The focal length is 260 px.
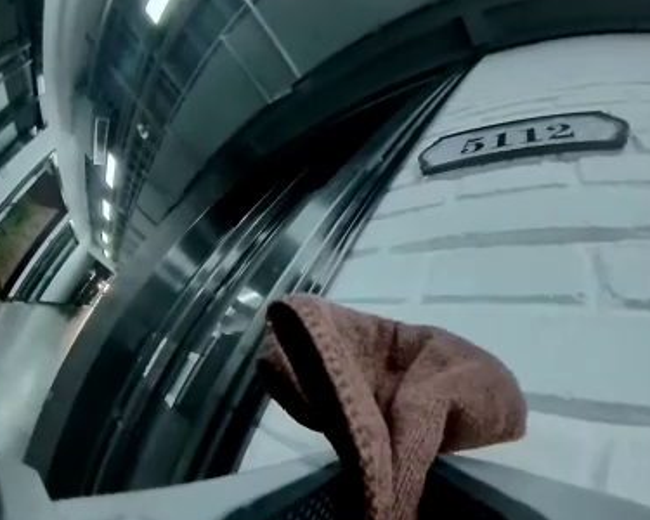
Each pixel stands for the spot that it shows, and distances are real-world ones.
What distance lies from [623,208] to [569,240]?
59mm

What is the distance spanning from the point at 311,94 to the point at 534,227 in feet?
7.222

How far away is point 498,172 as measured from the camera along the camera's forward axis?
0.803ft

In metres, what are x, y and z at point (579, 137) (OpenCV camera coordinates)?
(0.261, -0.153, 0.198)

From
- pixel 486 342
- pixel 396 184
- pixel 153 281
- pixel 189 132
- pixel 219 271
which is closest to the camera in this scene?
pixel 486 342

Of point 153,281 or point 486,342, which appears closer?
point 486,342

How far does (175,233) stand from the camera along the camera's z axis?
7.239ft

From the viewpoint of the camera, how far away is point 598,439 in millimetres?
56

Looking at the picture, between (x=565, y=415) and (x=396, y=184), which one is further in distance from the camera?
(x=396, y=184)

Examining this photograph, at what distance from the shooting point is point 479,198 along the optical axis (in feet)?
0.761

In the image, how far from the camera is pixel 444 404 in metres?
0.077

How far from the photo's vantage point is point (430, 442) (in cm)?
7.0

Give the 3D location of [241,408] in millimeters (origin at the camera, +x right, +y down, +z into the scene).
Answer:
(-74, 118, 197)

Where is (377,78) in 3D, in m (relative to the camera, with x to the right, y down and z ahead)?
(0.288, -1.246, 1.661)

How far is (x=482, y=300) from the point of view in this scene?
151 millimetres

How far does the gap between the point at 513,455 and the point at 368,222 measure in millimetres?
281

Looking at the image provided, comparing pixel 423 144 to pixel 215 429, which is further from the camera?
pixel 423 144

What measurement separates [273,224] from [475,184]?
1154 millimetres

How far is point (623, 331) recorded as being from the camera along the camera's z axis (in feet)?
0.253

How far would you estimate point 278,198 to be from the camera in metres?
1.372

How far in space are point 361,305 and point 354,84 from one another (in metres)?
2.011

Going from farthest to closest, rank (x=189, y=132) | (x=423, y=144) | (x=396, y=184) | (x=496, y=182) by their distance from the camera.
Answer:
(x=189, y=132)
(x=423, y=144)
(x=396, y=184)
(x=496, y=182)

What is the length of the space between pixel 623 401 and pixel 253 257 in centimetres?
124.3
